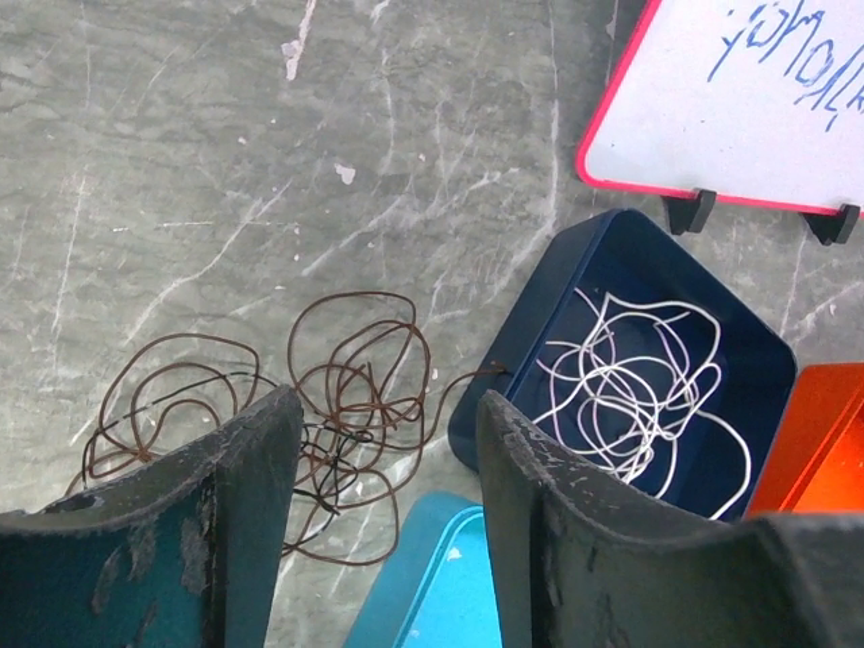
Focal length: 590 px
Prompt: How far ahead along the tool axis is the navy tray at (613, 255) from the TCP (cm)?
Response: 23

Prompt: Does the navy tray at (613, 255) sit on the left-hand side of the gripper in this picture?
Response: No.

